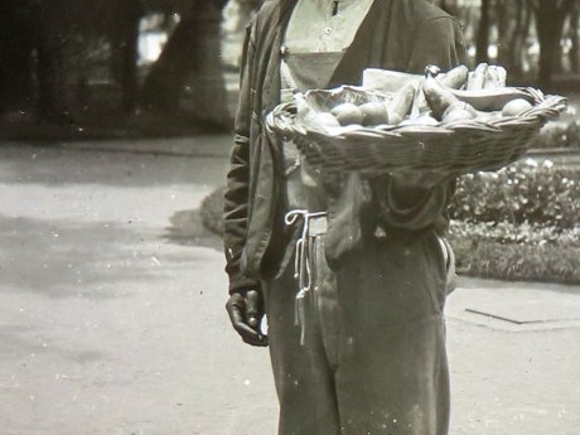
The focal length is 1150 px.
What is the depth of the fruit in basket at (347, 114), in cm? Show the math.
Endpoints: (332, 113), (362, 113)
Actual size ≈ 6.6 cm
Apparent size = 362 − 332 = 30 px
Depth = focal length × actual size / apparent size = 1150 × 6.6 / 30 = 253.0 cm
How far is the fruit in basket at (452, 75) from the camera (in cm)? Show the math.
Endpoints: (437, 82), (467, 67)
Actual size ≈ 7.7 cm
Apparent size = √((467 − 437)² + (82 − 67)²) = 34 px
Depth = focal length × actual size / apparent size = 1150 × 7.7 / 34 = 260.4 cm
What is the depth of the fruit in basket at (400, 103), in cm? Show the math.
Endpoints: (409, 82), (393, 125)
Actual size ≈ 10.6 cm
Apparent size = √((409 − 393)² + (125 − 82)²) = 46 px
Depth = focal length × actual size / apparent size = 1150 × 10.6 / 46 = 265.0 cm
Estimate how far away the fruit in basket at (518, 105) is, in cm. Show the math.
Endpoints: (501, 113), (532, 103)
Actual size ≈ 7.2 cm
Apparent size = √((532 − 501)² + (113 − 103)²) = 33 px
Depth = focal length × actual size / apparent size = 1150 × 7.2 / 33 = 250.9 cm
